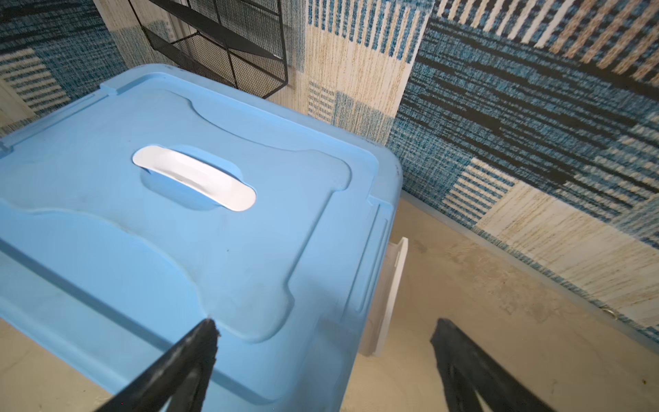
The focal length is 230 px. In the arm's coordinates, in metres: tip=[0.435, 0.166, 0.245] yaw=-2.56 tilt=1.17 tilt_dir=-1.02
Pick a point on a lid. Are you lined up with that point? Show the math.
Lid: pixel (188, 203)
Going straight down, the gripper lands at: (316, 357)
Gap right in the picture ≈ -0.099 m
Gap up in the picture ≈ 0.093 m
Picture right, in the arm's axes = (cos(yaw), sin(yaw)) = (cos(-2.56), sin(-2.56)) = (-0.836, -0.549)
Picture up, in the arm's axes = (-sin(yaw), cos(yaw)) = (0.549, -0.836)
Move = gap right × picture right + gap up × picture up = -0.099 × (-0.836, -0.549) + 0.093 × (0.549, -0.836) = (0.134, -0.023) m
New position = tip + move = (0.435, 0.166) + (0.134, -0.023) = (0.569, 0.143) m
Distance to move = √(0.134² + (-0.023)²) = 0.136 m
Lined up (within 0.02 m)? 0.136 ≥ 0.02, so no
